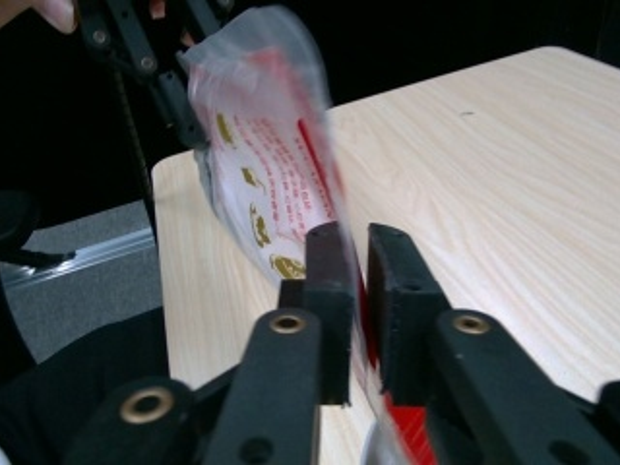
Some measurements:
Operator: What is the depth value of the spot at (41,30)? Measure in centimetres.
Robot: around 94.3cm
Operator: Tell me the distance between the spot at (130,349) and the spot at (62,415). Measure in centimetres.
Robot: around 7.5cm
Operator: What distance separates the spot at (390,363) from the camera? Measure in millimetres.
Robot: around 78mm
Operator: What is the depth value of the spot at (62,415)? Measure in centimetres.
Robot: around 35.9cm
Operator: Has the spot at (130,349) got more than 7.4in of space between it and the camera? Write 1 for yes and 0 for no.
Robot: 1
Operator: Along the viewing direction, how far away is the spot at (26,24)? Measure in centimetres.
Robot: around 92.8cm
